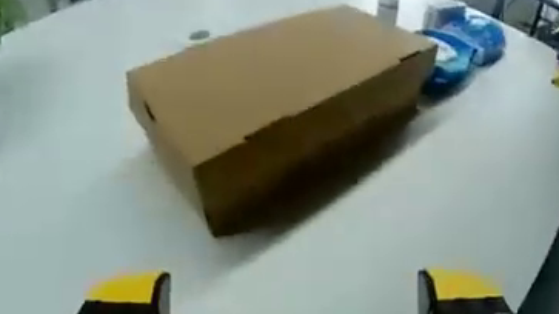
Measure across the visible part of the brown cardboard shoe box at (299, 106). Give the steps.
Real size ≈ 17.2 cm
Endpoints: (253, 28), (336, 168)
Apparent size = √((336 − 253)² + (168 − 28)²) = 163 px
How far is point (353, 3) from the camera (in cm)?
71.1
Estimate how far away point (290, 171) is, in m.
0.272
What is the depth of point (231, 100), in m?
0.244
